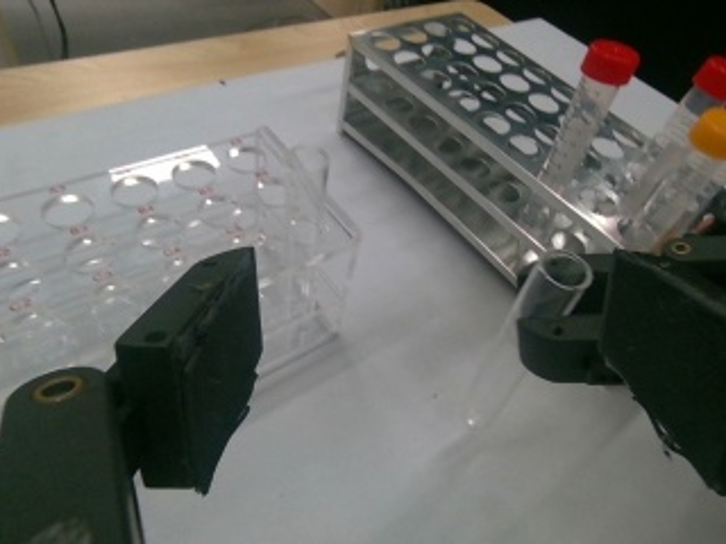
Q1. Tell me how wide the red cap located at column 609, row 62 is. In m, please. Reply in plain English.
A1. The red cap located at column 609, row 62: about 0.020 metres.

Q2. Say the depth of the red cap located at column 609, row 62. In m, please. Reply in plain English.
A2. 0.199 metres.

